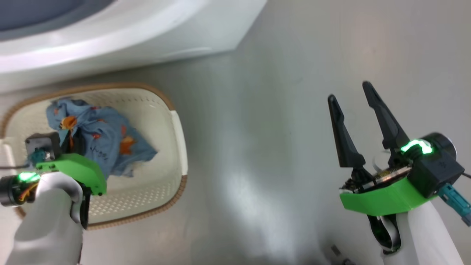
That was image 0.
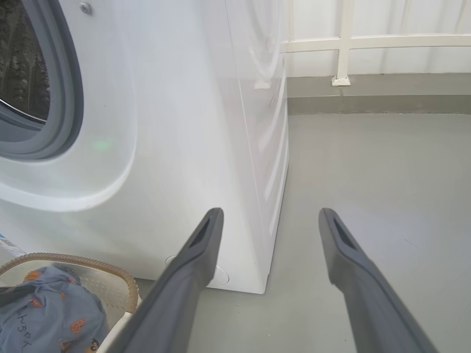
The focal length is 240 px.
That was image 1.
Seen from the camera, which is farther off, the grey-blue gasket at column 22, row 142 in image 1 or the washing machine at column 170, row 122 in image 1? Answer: the grey-blue gasket
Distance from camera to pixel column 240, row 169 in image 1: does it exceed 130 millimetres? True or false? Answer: true
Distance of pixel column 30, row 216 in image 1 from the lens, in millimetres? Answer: 393 millimetres
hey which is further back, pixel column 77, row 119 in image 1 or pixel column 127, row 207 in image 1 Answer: pixel column 127, row 207 in image 1
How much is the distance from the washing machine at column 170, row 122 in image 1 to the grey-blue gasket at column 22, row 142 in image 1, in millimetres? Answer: 226 millimetres
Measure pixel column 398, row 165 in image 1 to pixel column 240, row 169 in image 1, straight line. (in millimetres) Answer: 558 millimetres
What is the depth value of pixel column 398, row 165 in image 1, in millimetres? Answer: 591 millimetres
